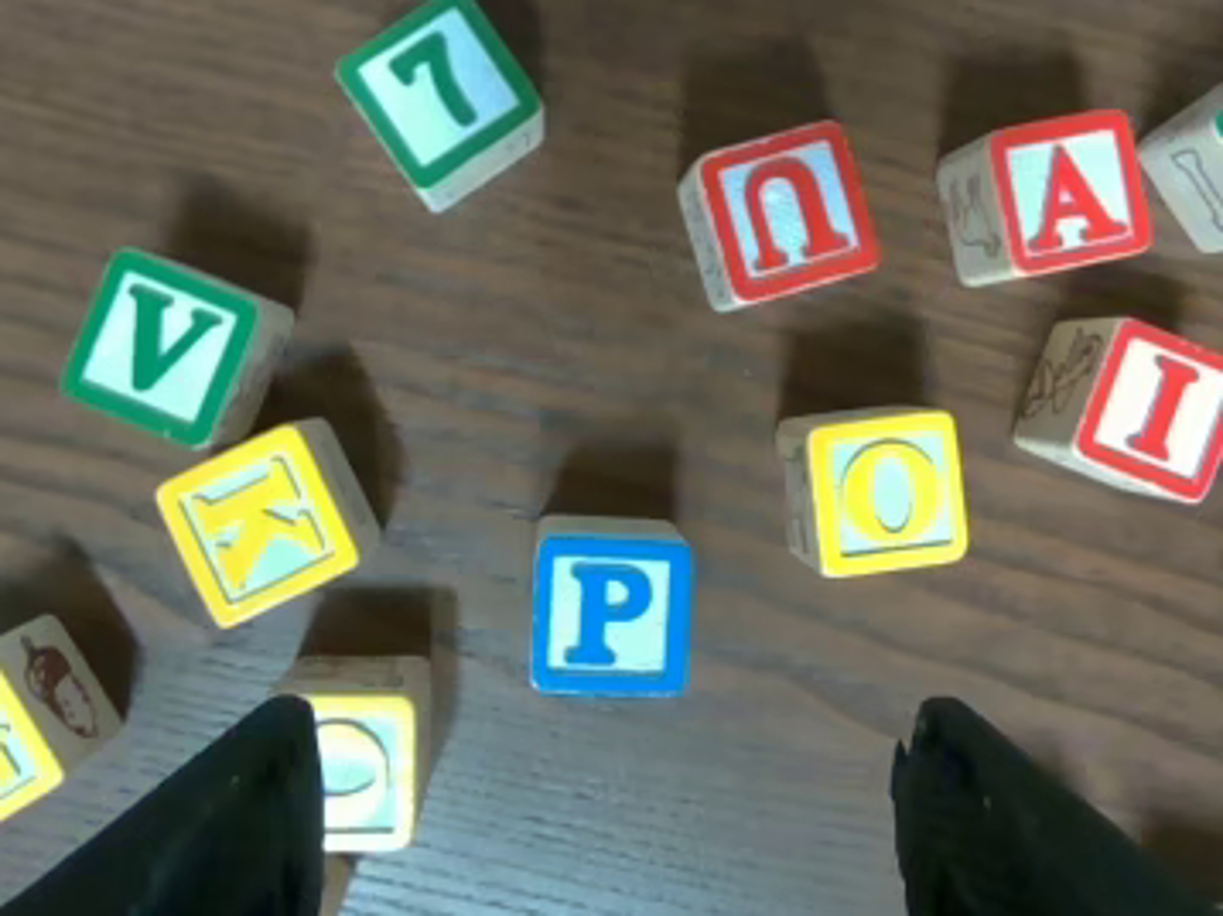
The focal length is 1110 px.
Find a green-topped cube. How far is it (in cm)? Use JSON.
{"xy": [445, 97], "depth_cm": 21.1}
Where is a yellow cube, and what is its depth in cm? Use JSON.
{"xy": [264, 510], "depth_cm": 20.9}
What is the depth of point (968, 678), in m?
0.247
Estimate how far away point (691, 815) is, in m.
0.244
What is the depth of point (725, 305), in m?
0.228
